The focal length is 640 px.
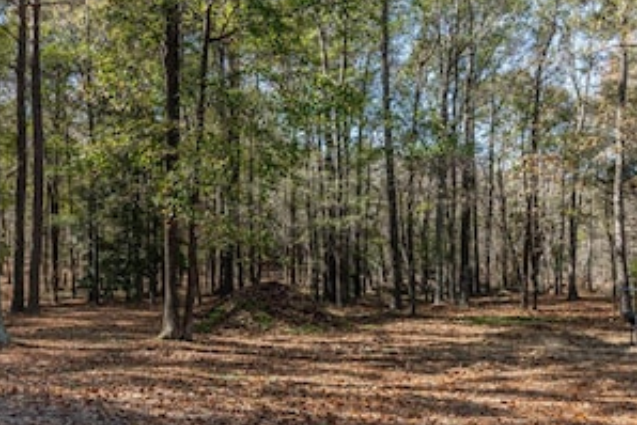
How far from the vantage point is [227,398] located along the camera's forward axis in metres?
6.95

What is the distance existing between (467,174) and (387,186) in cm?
693

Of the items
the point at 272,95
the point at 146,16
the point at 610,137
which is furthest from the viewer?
the point at 610,137

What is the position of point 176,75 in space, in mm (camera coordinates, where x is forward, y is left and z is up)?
(11423, 2559, 2393)

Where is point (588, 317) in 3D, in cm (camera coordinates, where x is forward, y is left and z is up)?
(1908, -732, -301)

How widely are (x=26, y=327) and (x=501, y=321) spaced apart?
1191 centimetres

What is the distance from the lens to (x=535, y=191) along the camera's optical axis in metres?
24.2

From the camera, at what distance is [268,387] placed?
25.5ft

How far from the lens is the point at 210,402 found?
6.66m

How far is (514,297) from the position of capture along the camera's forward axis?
29865 mm

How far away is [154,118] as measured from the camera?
1137 cm

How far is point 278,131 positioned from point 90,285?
12710 mm

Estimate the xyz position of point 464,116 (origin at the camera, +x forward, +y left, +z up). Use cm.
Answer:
(2434, -492, 324)

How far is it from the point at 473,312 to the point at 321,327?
781cm

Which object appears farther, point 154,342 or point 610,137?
point 610,137

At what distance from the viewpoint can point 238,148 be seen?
11.6 m

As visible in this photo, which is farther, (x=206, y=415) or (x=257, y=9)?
(x=257, y=9)

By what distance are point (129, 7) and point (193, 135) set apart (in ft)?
7.85

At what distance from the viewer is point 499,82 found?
26143 millimetres

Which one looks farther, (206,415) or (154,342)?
(154,342)

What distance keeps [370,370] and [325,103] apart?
4.95 meters

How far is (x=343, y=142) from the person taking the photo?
2276 cm

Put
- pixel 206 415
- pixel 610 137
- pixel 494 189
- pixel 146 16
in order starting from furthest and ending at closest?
pixel 494 189
pixel 610 137
pixel 146 16
pixel 206 415
